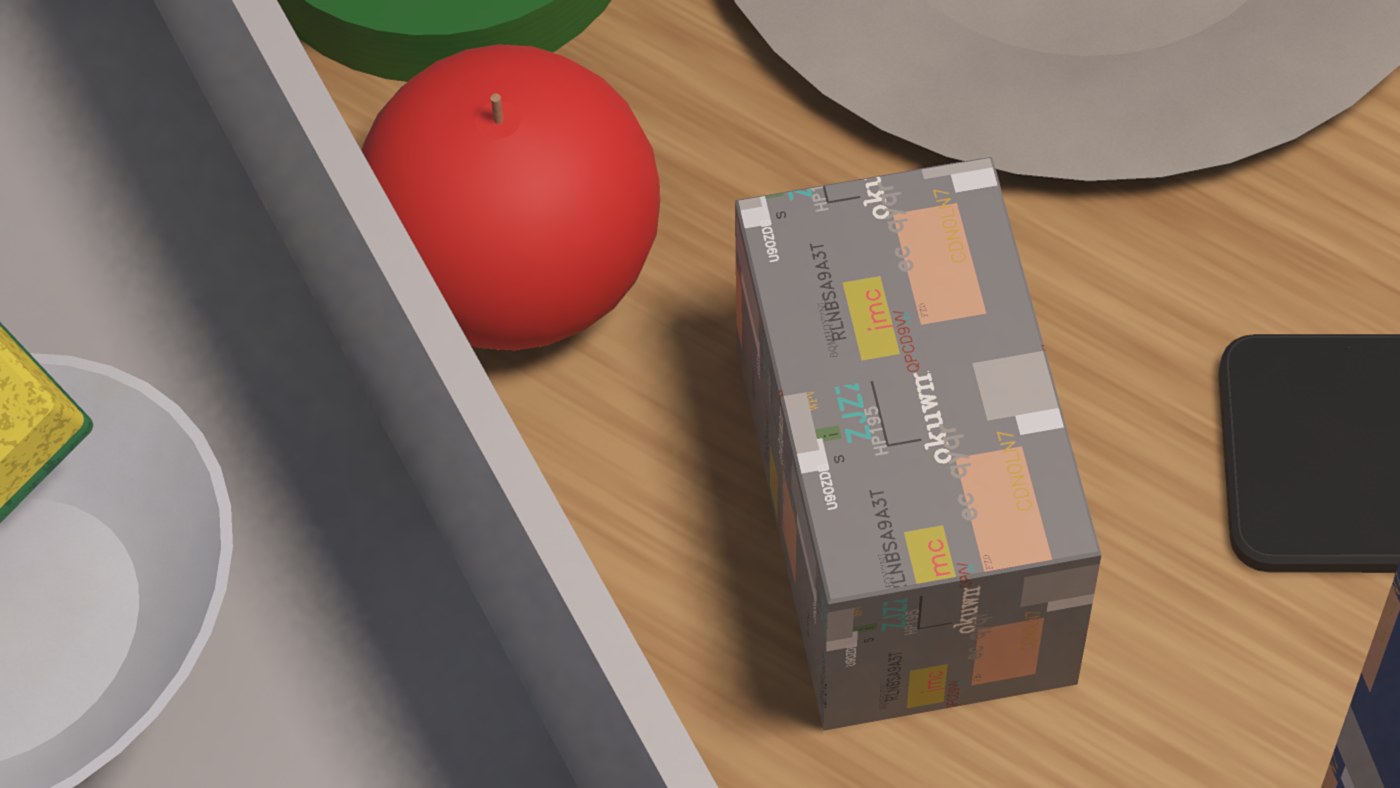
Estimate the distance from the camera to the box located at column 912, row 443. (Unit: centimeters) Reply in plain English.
Its depth is about 86.4 centimetres.
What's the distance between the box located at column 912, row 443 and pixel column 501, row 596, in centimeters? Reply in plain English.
The distance is about 10.9 centimetres.
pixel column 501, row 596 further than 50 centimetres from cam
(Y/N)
Y
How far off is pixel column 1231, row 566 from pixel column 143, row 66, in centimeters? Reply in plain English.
Somewhere around 33.6 centimetres.
